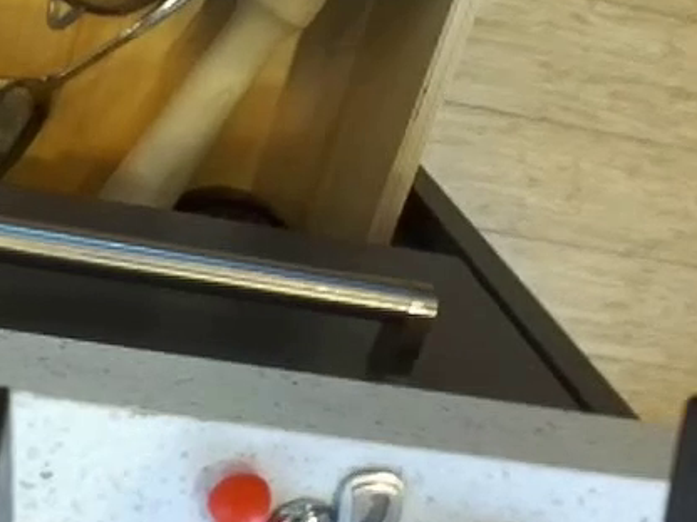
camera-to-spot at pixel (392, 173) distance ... 582 mm
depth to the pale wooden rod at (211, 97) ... 603 mm
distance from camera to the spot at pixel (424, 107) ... 571 mm
